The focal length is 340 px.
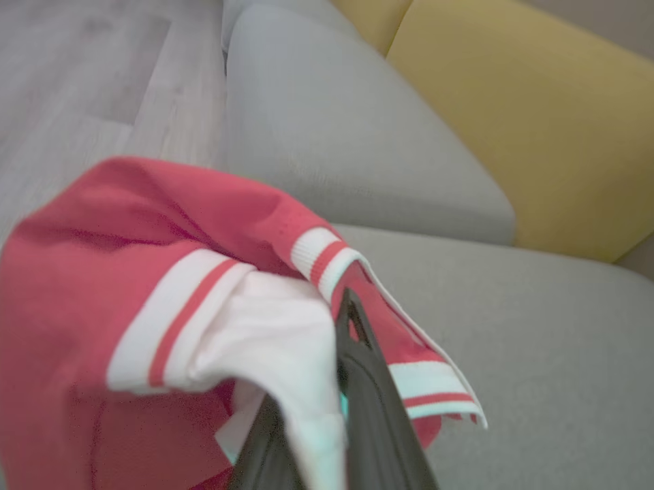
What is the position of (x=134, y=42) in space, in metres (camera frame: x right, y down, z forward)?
(-0.823, -0.869, 1.457)

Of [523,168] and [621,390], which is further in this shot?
[523,168]

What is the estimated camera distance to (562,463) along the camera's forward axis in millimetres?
297

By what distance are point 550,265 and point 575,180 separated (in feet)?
0.718

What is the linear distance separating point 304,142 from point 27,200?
0.610m

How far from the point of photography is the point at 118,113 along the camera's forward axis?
3.448 feet

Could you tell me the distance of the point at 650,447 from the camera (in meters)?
0.351

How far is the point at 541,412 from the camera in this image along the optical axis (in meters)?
0.329

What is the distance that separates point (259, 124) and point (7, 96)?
81.3 centimetres

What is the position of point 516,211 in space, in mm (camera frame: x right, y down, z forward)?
(428, -75, 765)

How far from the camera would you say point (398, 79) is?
1135 millimetres

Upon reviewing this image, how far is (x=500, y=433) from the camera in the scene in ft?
0.968

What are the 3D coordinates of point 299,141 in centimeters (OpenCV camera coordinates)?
(-4.7, -18.0, 60.1)

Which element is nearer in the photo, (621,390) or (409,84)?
(621,390)

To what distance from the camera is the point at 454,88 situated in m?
1.009

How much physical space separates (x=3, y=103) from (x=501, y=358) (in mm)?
1290

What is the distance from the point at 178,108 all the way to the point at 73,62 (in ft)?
1.270

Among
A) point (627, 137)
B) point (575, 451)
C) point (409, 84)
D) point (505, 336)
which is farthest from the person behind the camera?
point (409, 84)

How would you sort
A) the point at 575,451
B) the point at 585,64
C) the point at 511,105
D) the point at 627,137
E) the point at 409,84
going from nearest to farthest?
the point at 575,451 < the point at 627,137 < the point at 585,64 < the point at 511,105 < the point at 409,84

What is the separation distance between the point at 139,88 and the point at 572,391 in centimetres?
143.4

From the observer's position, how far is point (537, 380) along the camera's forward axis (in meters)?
0.359

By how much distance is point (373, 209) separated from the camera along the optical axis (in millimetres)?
593

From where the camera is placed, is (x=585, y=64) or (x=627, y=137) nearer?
(x=627, y=137)
